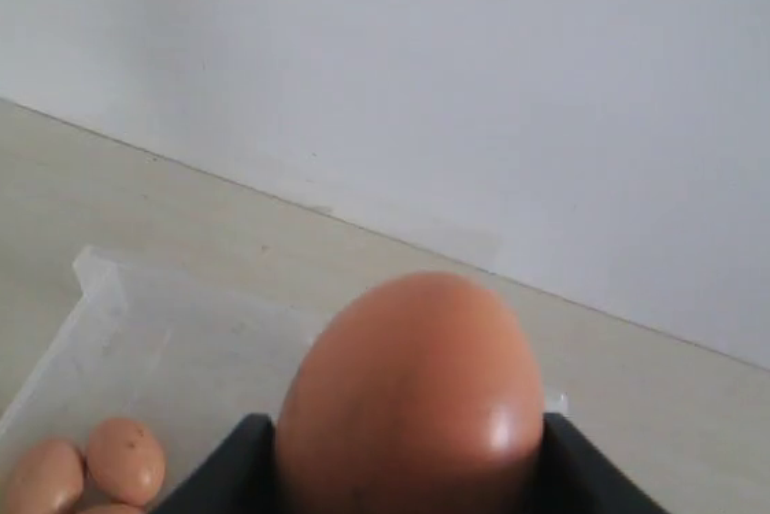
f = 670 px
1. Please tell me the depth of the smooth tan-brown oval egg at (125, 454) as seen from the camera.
41.8 cm
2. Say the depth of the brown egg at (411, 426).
9.1 cm
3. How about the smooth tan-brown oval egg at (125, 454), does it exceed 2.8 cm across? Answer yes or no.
yes
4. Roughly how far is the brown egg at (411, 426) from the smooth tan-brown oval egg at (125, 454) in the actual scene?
38.0 cm
